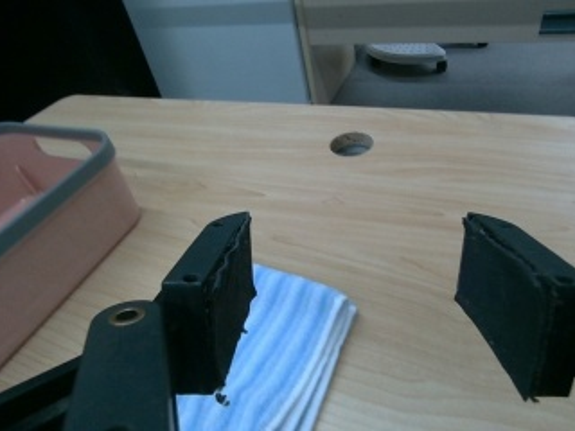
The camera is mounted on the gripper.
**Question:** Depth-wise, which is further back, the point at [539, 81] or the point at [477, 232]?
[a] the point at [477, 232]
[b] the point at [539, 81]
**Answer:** b

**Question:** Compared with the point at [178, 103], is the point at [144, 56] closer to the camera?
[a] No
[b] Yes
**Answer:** a

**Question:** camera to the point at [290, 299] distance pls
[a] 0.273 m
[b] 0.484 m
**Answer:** a

